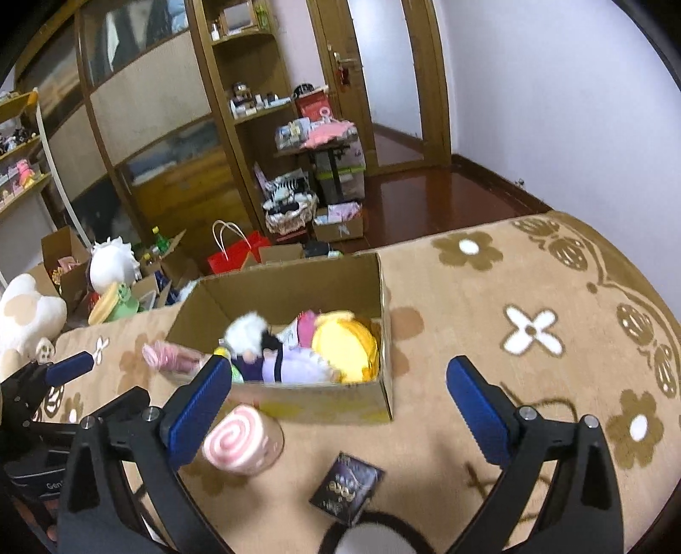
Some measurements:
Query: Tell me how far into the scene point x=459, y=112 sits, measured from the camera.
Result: 1.55 m.
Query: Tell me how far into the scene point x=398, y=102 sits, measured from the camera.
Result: 1.57 m.
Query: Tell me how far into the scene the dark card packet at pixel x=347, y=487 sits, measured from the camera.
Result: 0.18 m.
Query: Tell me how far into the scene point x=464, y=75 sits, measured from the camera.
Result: 1.26 m.
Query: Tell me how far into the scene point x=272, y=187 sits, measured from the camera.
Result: 1.27 m.
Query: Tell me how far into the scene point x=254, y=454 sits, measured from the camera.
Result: 0.20 m.
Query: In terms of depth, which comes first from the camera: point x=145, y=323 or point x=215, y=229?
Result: Point x=145, y=323.
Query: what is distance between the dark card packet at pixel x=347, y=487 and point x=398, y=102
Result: 2.09 m.
